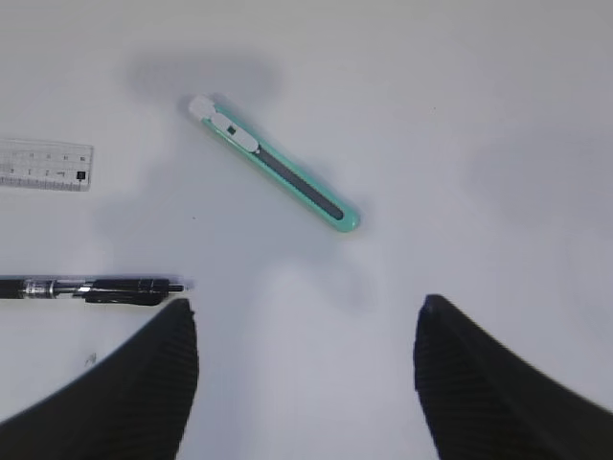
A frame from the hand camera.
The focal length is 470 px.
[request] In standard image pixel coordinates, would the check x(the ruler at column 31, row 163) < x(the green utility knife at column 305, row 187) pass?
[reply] yes
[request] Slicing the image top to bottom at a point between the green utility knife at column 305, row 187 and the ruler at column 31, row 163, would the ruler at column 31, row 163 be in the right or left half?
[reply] left
